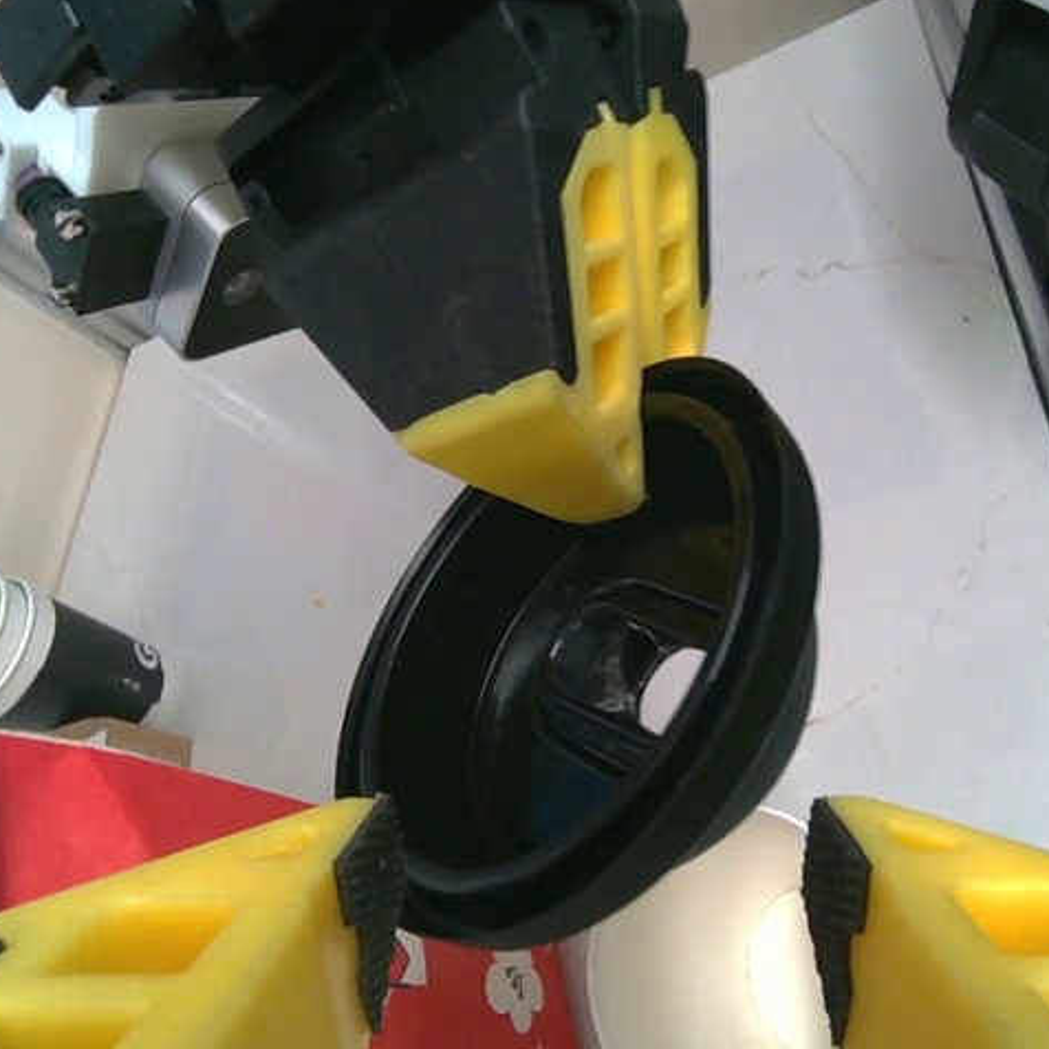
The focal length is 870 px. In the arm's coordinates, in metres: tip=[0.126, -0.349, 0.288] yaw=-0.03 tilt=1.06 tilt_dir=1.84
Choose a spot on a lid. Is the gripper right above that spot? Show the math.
Lid: at (585, 653)
Going straight down, the gripper lands at: (633, 852)
Error right in the picture ≈ -0.021 m
Error up in the picture ≈ 0.038 m
Picture right, in the arm's axes = (cos(yaw), sin(yaw)) = (cos(-0.03), sin(-0.03)) = (1.000, -0.030)
Picture up, in the arm's axes = (-sin(yaw), cos(yaw)) = (0.030, 1.000)
Move = error right · picture right + error up · picture up = -0.021 · (1.000, -0.030) + 0.038 · (0.030, 1.000) = (-0.020, 0.039) m
New position = tip + move = (0.126, -0.349) + (-0.020, 0.039) = (0.106, -0.310) m
Length of the move = √((-0.020)² + 0.039²) = 0.044 m
Lined up (within 0.02 m)? 0.044 ≥ 0.02, so no
